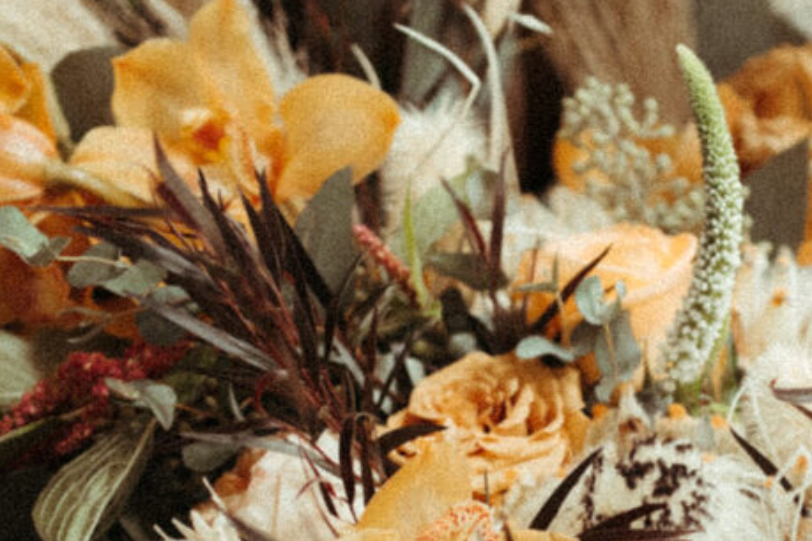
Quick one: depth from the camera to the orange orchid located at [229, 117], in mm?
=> 893 millimetres
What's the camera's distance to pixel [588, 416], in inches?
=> 33.3 inches
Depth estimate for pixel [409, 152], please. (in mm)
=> 911 millimetres
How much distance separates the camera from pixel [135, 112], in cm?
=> 89.4 centimetres
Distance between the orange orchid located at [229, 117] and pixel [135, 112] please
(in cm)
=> 2.6 centimetres
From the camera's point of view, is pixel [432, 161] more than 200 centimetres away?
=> no
